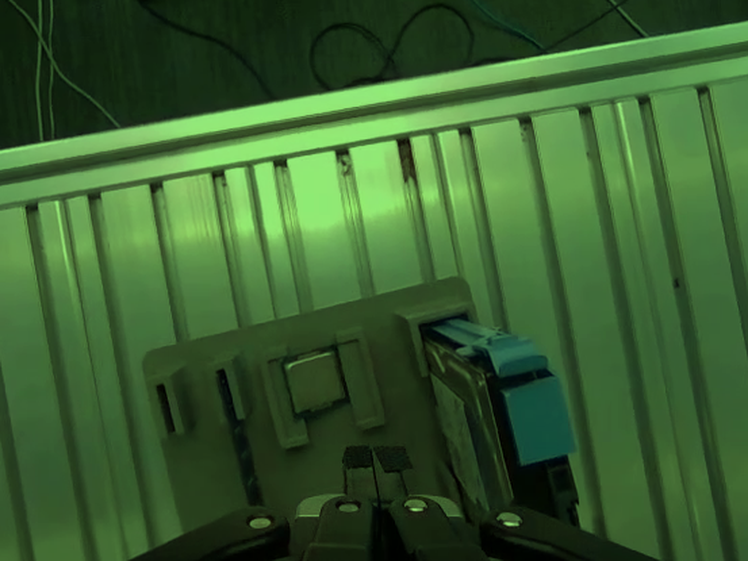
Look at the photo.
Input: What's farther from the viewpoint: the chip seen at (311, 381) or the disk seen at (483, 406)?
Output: The chip
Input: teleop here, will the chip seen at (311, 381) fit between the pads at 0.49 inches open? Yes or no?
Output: No
